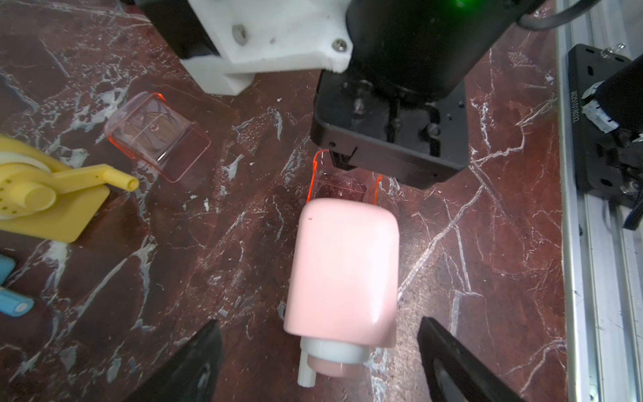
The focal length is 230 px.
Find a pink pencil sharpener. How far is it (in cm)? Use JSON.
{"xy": [344, 271], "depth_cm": 10.8}
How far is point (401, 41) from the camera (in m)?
0.076
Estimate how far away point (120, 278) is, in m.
0.170
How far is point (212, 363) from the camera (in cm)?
8.5
